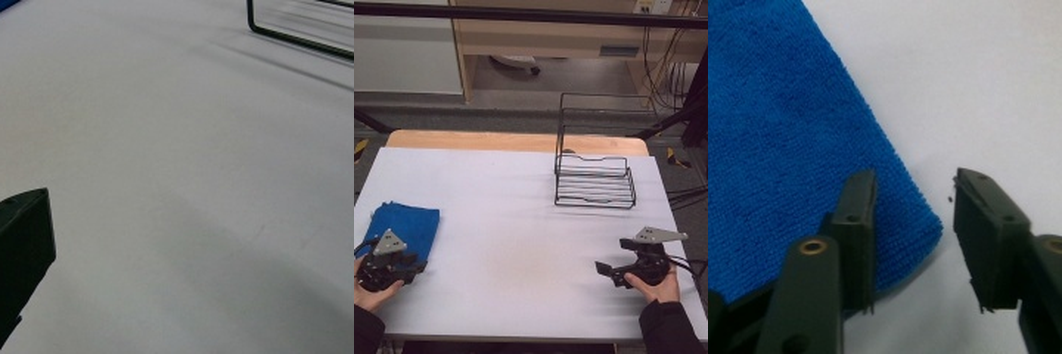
Query: does the cloth at pixel (717, 148) sit further than 30 cm away from the lens
True or false?
Result: false
Query: Measured from the camera, is the spot at (788, 27) farther than the spot at (1024, 297)? True or false?
Result: true
Query: What's farther from the viewpoint: the spot at (845, 285) or the spot at (876, 71)?
Result: spot at (876, 71)
Query: what depth is the spot at (929, 26) at
In cm, please. Just the number.
Result: 17.7
Query: Given the spot at (1030, 338) and the spot at (970, 24), return the one closer to the camera.
Result: spot at (1030, 338)
Query: How distant is the spot at (1030, 338) from the cloth at pixel (717, 148) (cm)? Just the number.
Result: 11.6
Query: How far are the spot at (929, 26) and the spot at (1024, 297) from each other (cm)? Just the number.
Result: 15.4
